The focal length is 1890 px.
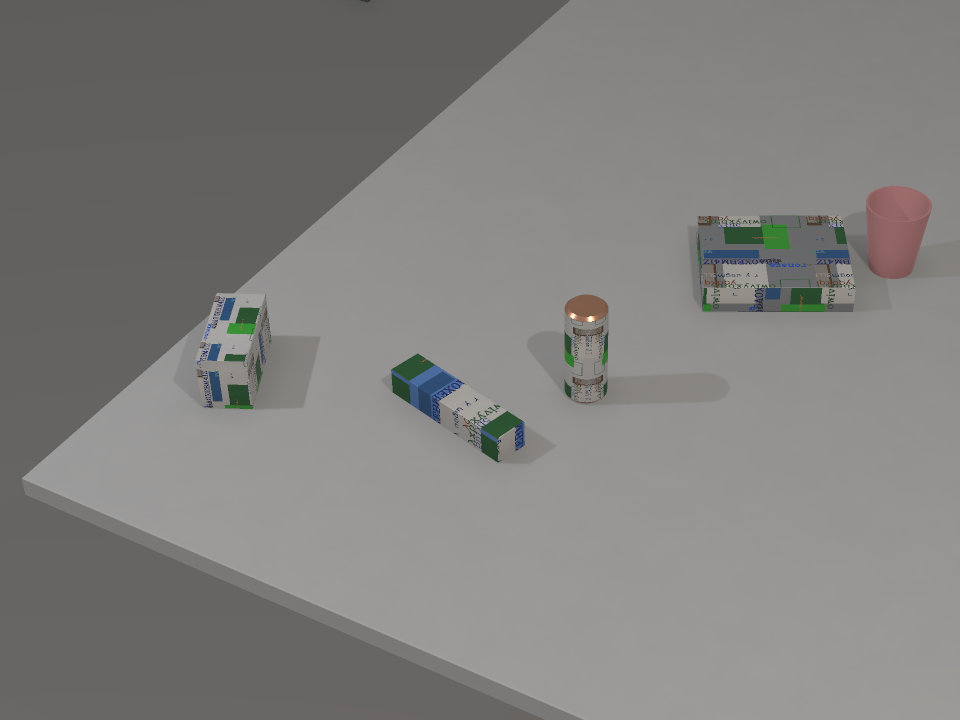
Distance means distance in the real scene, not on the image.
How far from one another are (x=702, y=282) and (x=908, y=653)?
655 mm

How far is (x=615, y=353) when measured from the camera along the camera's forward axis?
2.41 m

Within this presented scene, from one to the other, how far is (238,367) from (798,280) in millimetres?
734

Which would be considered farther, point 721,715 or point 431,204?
point 431,204

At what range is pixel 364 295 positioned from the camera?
2.53 metres

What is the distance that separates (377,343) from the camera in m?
2.44

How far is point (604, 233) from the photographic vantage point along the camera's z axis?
8.611 ft

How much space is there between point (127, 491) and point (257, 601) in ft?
2.84

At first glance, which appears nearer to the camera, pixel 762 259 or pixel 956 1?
pixel 762 259

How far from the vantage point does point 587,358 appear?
2.29 m

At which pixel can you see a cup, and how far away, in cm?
[895, 229], 246.1 cm

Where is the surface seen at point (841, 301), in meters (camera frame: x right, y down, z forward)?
(0.470, -0.076, 2.457)

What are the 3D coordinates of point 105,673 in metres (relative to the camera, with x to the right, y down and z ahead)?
(-0.585, 0.490, 2.951)

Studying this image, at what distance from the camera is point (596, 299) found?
2280 millimetres

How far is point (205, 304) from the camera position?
12.155 feet

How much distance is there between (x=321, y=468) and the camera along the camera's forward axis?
7.399 feet

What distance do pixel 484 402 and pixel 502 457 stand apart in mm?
74

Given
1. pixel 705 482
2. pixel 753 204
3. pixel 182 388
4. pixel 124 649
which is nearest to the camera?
pixel 705 482
